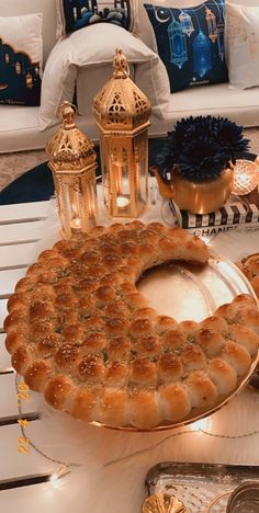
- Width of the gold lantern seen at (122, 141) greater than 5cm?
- Yes
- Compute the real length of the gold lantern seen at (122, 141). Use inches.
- Approximately 14in.
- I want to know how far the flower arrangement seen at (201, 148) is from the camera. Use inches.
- The depth is 66in.
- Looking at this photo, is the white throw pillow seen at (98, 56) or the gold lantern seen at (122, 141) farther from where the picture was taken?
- Probably the white throw pillow.
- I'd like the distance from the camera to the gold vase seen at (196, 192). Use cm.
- Looks like 171cm.
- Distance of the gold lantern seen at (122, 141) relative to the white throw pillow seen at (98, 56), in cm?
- Roughly 94cm.
